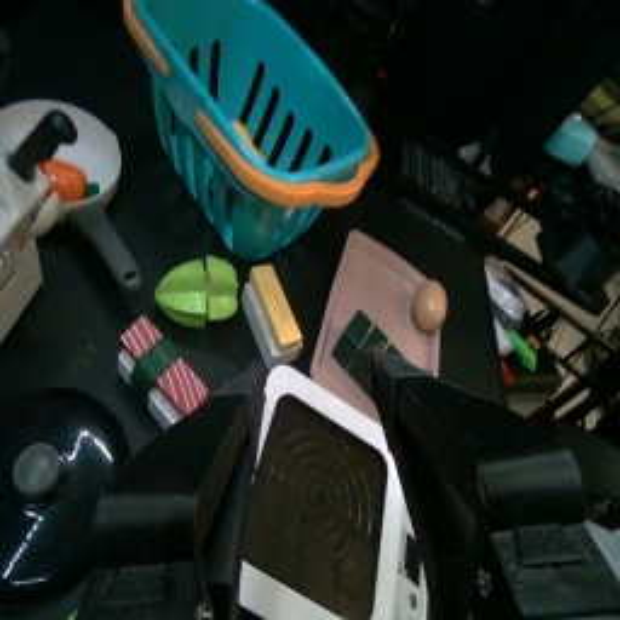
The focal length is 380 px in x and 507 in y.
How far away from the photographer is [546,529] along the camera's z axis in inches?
2.81

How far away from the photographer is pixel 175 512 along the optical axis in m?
0.07

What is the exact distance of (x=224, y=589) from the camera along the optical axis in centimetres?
9.8

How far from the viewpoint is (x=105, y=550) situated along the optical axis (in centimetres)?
6.9

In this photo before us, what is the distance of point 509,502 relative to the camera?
71mm

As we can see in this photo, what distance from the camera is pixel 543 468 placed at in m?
0.07

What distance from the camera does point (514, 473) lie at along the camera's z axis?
0.238 ft

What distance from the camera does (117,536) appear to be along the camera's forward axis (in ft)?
0.23

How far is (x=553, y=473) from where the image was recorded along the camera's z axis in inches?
2.85
